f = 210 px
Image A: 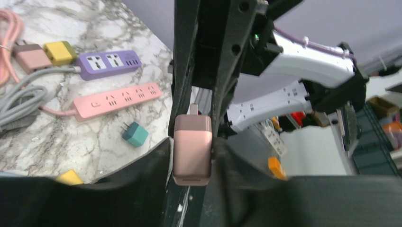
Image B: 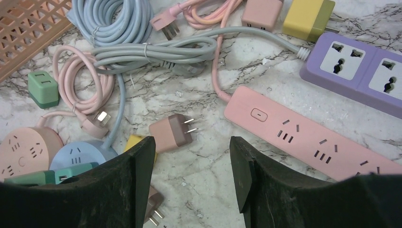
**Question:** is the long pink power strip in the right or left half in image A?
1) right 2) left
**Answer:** 2

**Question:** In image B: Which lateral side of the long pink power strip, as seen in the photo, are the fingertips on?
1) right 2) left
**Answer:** 2

